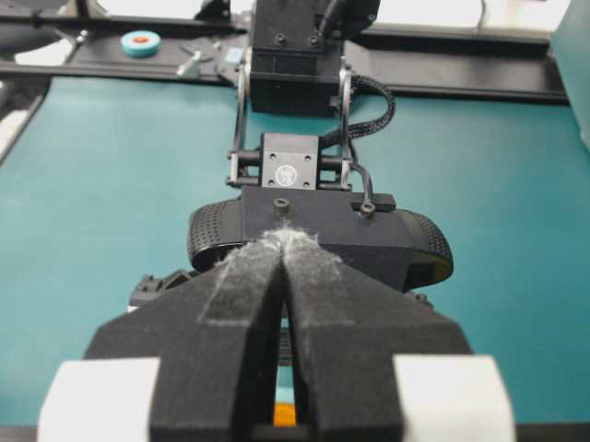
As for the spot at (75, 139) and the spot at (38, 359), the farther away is the spot at (75, 139).
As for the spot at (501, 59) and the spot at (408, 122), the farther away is the spot at (501, 59).
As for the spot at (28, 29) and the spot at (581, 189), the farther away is the spot at (28, 29).
